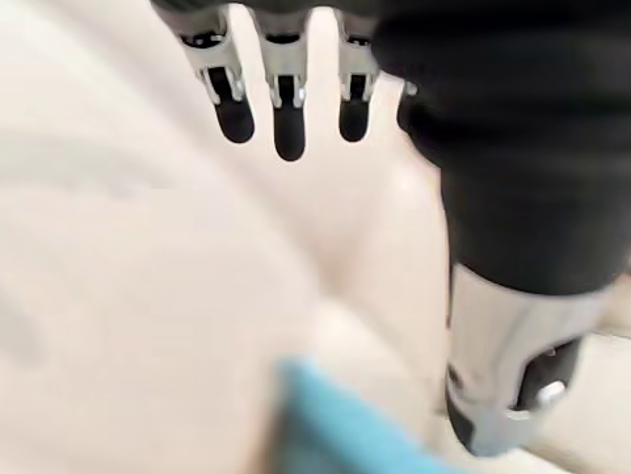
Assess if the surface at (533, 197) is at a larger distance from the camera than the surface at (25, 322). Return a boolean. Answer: False
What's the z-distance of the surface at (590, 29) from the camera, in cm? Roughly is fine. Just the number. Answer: 4
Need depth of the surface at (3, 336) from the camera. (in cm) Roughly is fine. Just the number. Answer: 18
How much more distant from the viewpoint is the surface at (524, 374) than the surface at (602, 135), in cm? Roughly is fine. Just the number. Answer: 4
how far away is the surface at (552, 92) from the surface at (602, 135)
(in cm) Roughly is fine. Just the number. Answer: 1
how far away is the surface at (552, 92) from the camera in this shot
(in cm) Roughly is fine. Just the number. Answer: 5
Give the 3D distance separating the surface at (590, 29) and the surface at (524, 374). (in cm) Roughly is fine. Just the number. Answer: 8
